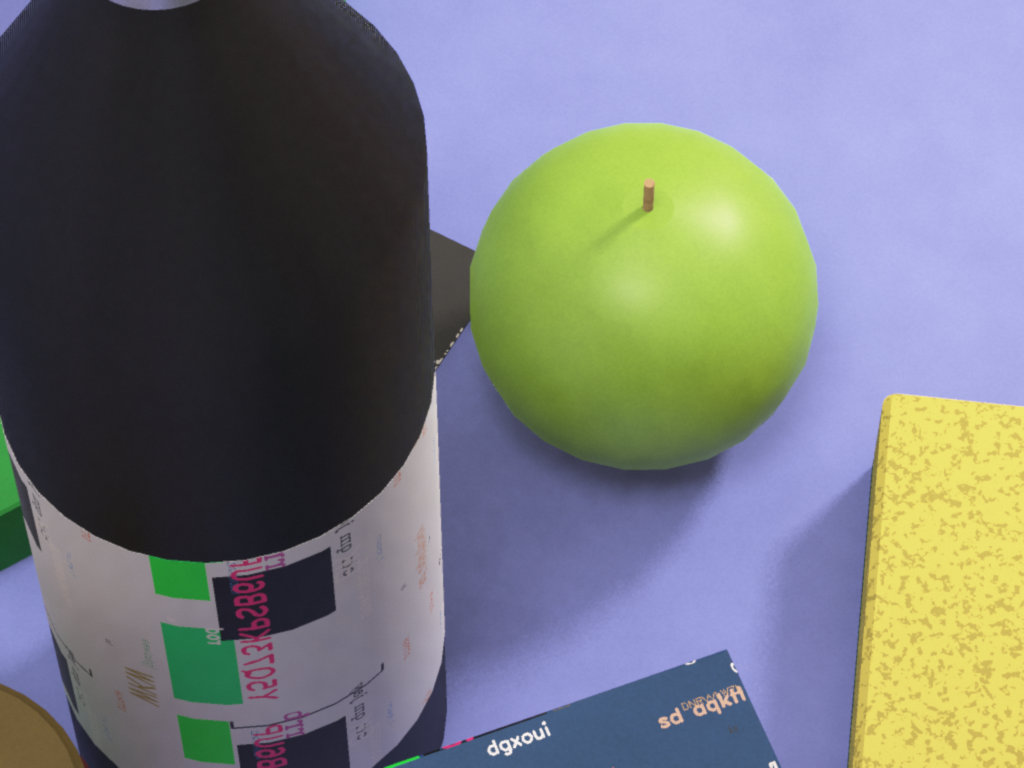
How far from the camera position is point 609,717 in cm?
64.0

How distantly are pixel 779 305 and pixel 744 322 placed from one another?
0.45 inches

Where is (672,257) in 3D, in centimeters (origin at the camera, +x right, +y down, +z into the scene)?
(3.7, -2.9, 85.1)

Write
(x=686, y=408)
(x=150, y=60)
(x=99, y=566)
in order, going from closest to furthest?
(x=150, y=60) < (x=99, y=566) < (x=686, y=408)

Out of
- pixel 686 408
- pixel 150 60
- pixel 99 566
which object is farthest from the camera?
pixel 686 408

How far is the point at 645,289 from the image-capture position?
2.784ft

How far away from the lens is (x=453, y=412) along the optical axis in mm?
917

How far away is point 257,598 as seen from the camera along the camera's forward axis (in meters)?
0.734

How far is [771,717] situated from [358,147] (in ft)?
0.872

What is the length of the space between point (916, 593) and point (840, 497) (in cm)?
5.7

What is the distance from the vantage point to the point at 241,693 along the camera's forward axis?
2.524 ft

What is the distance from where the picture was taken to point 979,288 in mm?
936

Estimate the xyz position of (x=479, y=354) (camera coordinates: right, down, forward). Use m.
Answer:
(-0.008, -0.007, 0.885)

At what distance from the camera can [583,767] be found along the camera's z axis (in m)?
0.635

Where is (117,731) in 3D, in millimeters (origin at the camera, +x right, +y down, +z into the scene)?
(-86, 76, 805)

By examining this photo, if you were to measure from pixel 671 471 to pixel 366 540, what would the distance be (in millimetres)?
184

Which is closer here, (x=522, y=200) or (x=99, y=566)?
(x=99, y=566)

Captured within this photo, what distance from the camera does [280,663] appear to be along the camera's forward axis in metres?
0.761

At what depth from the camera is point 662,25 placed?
0.978 m

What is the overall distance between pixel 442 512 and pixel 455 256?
0.243 ft

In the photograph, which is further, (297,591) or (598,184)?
(598,184)

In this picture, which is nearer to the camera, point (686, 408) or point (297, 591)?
point (297, 591)

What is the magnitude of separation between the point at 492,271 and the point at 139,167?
0.242 m
